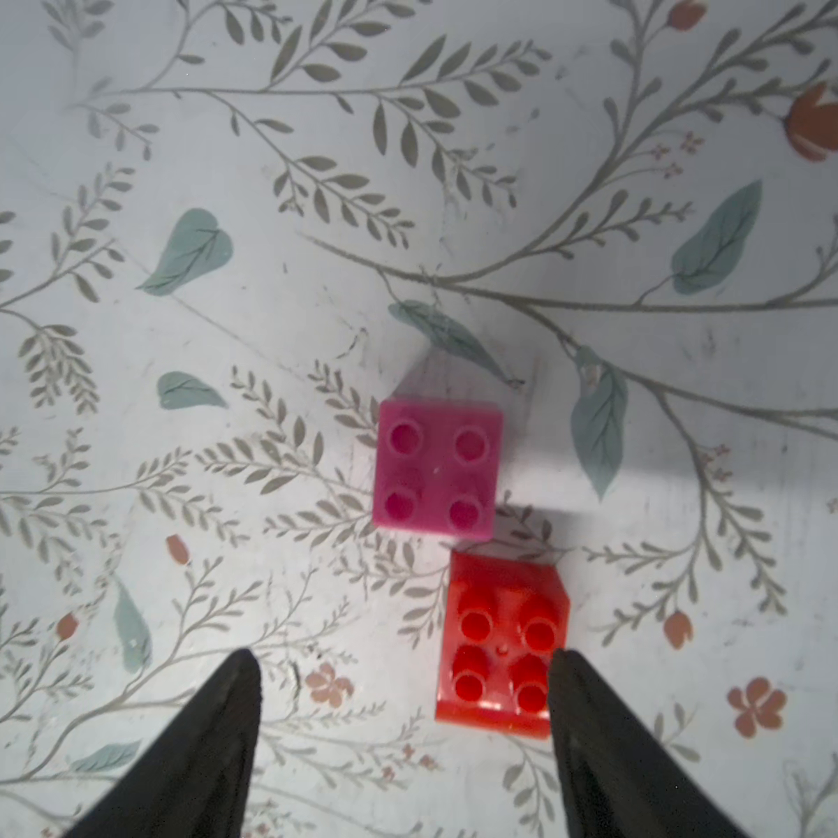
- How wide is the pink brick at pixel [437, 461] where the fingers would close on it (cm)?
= 3.1
